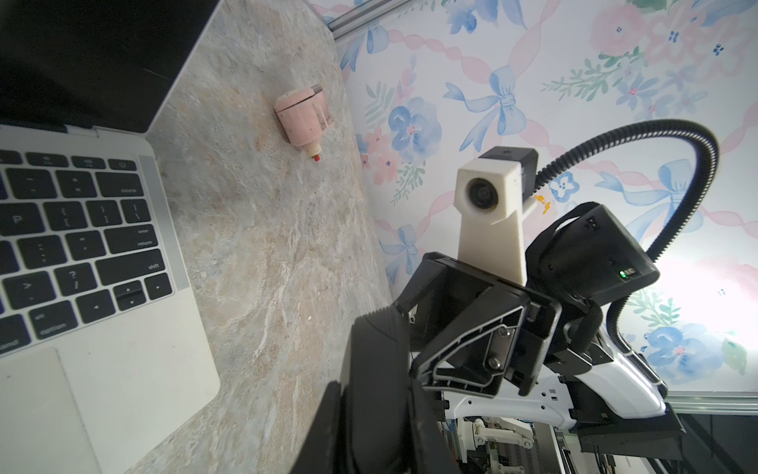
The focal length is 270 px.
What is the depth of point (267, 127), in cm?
37.6
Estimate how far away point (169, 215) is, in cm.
22.7
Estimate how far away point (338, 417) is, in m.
0.076
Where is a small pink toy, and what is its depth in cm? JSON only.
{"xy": [301, 107], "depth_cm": 37.4}
